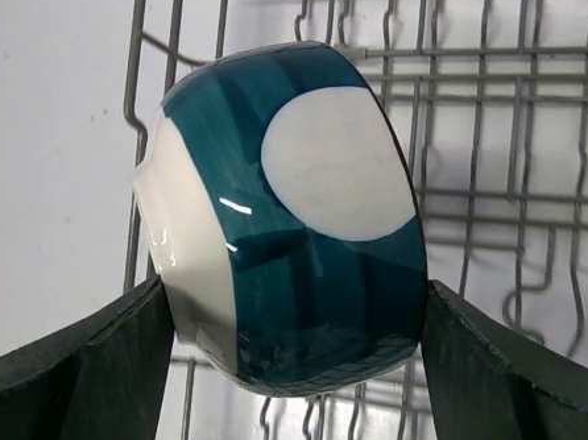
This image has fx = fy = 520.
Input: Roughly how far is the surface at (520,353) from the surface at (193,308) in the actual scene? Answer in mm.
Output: 76 mm.
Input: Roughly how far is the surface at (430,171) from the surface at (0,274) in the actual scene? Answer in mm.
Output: 355 mm.
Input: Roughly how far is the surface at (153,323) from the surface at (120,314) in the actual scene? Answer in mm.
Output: 15 mm.
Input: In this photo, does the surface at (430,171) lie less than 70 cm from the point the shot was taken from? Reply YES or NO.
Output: YES.
